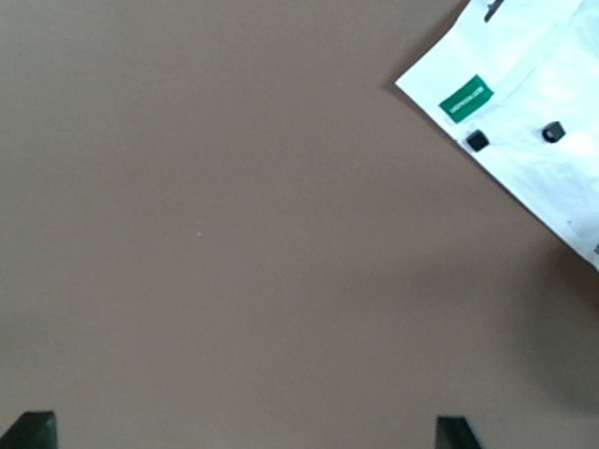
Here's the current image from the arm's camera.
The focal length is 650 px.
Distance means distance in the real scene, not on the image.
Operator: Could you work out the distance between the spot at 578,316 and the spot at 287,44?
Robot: 364 mm
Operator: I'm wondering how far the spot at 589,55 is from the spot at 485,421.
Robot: 347 mm
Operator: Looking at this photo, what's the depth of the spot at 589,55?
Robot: 533 mm
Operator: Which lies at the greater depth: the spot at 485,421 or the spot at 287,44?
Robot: The spot at 485,421
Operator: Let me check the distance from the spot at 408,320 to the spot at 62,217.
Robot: 314 mm
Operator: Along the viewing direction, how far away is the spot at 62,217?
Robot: 536 mm
